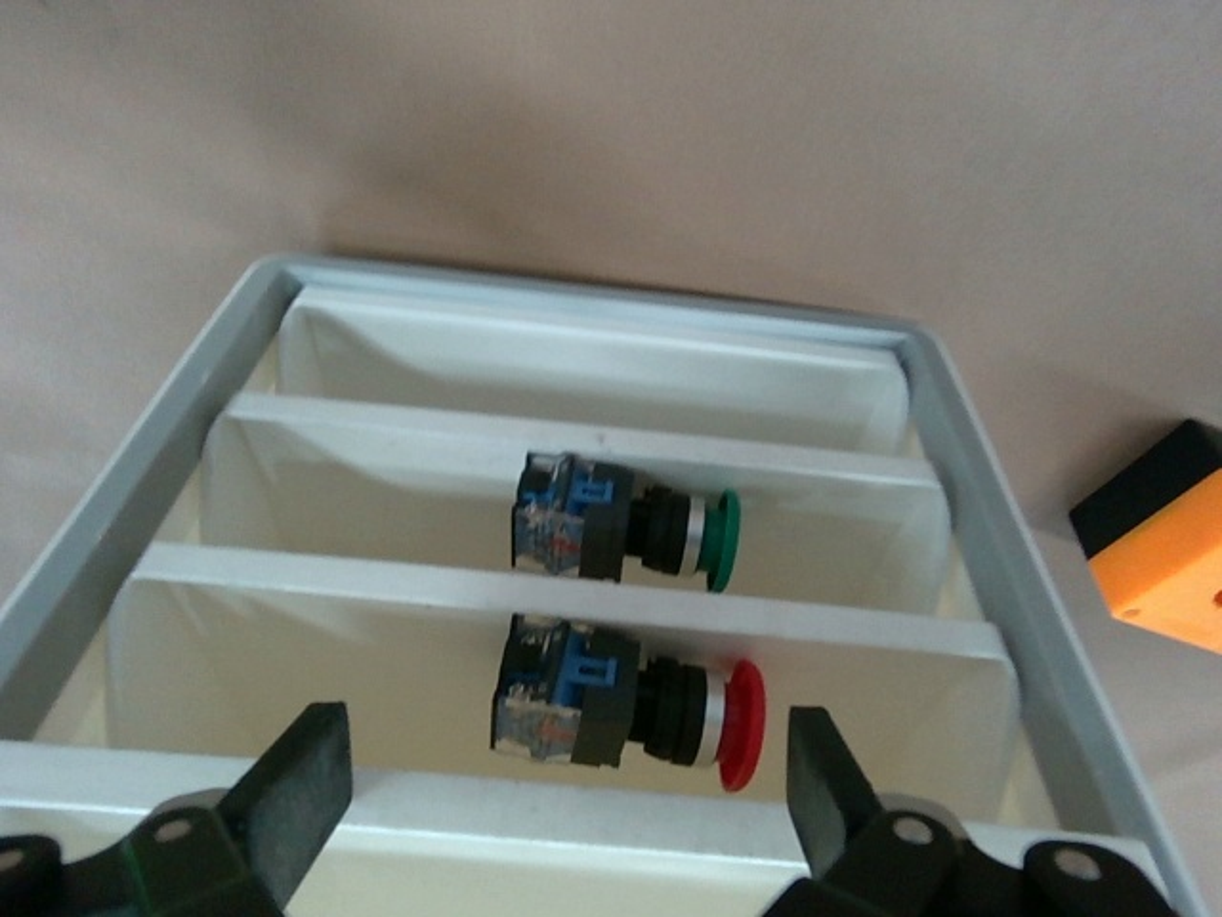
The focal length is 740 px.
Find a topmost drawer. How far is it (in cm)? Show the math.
Location: (548, 362)
Opposite edges: (282, 331), (907, 394)
Apparent span = √((907 − 282)² + (394 − 331)²) = 628 px
Real span ≈ 25.4 cm
Distance = focal length × real span ÷ apparent span = 740 × 25.4 ÷ 628 = 29.9 cm
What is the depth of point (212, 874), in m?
0.095
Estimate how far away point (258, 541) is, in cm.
27.3
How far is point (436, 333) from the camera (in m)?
0.309
